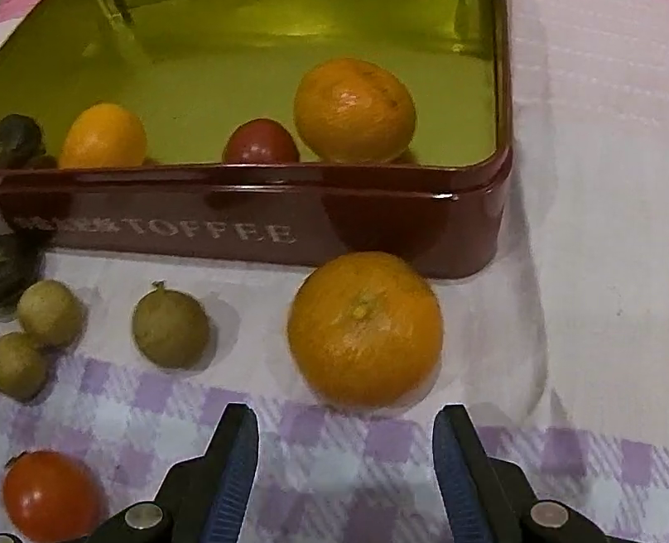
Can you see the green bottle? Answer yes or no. no
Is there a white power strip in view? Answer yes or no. no
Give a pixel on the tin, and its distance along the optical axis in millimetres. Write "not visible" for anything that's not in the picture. (264, 229), 150 mm
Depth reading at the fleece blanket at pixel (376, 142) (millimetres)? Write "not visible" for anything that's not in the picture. not visible
